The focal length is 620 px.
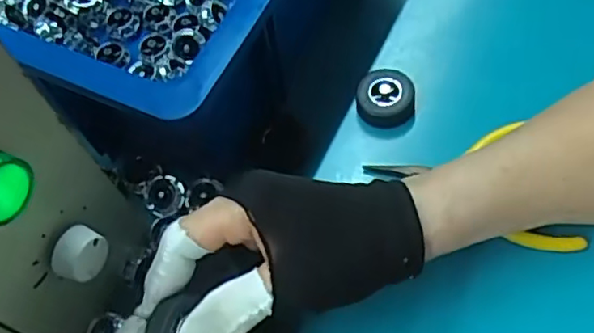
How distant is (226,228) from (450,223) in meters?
0.104

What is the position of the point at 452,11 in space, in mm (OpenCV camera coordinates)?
(114, -113, 451)

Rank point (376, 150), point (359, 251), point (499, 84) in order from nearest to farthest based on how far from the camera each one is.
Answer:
point (359, 251) → point (376, 150) → point (499, 84)

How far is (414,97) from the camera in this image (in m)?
0.402

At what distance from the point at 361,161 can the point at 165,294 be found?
15.4cm

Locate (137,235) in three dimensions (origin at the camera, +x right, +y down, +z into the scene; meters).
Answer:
(-0.094, 0.041, 0.365)

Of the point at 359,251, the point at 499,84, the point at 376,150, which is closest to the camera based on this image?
the point at 359,251

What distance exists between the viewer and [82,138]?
0.379 m

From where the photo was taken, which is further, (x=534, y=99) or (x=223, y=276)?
(x=534, y=99)

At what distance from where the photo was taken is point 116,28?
454mm

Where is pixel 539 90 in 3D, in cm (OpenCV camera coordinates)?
(17.2, -5.4, 43.7)

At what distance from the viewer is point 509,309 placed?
0.338 m

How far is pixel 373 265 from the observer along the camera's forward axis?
28.3cm

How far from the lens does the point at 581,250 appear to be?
1.110 feet

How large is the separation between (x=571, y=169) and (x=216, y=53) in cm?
18.2

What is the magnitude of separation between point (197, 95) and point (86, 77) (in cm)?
5.9

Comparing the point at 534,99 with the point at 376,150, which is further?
the point at 534,99

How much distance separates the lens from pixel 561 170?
0.301 meters

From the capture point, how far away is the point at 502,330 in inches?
13.21

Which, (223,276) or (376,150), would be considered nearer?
(223,276)

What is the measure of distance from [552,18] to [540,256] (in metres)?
0.214

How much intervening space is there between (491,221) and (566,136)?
2.28 inches

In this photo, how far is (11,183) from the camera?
0.777 feet
